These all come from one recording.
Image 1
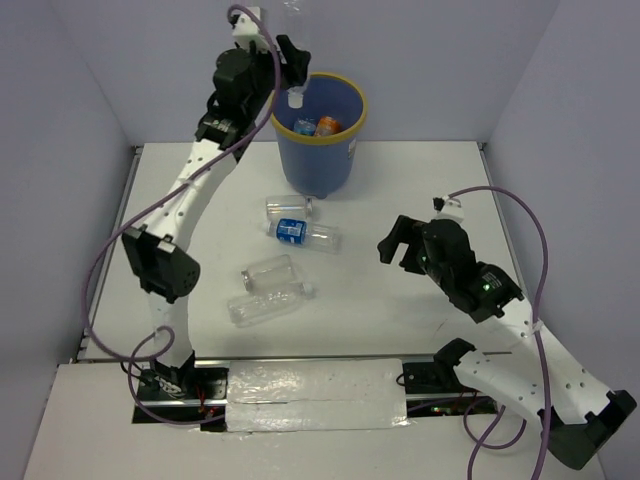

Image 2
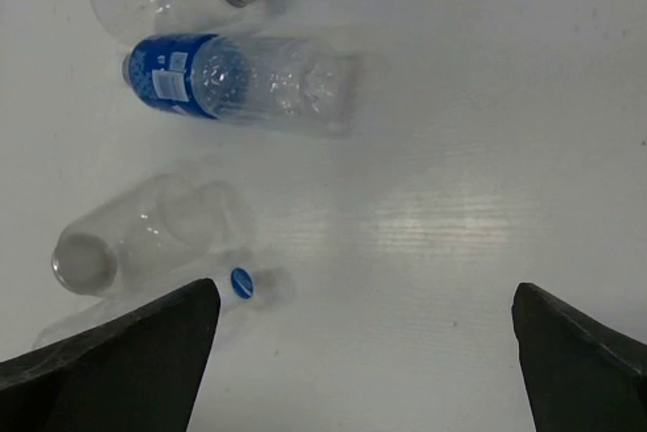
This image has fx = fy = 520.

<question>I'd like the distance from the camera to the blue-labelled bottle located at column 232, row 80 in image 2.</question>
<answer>15 inches</answer>
